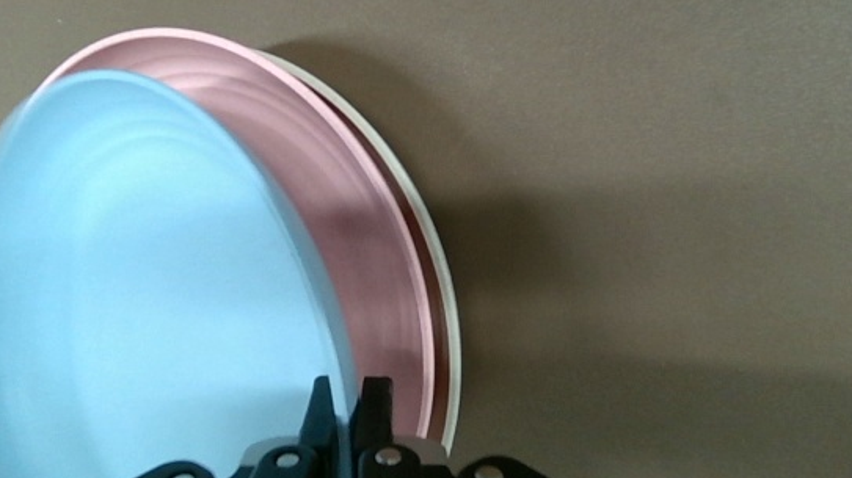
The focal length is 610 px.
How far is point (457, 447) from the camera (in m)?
0.19
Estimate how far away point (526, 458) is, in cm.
18.2
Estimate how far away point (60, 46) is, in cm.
27.2
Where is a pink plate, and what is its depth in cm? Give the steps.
Position in the image: (355, 199)
Opposite edges: (129, 32), (457, 351)
Apparent size = √((457 − 129)² + (351 − 32)²) = 458 px
Real size ≈ 14.1 cm
Depth = focal length × real size ÷ apparent size = 610 × 14.1 ÷ 458 = 18.8 cm
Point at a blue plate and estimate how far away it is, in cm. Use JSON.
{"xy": [146, 320], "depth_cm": 19.8}
